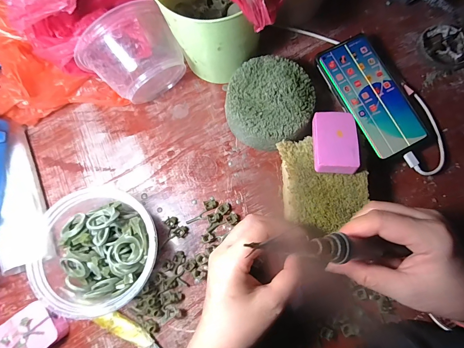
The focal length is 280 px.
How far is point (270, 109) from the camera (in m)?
0.313
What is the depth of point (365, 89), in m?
0.342
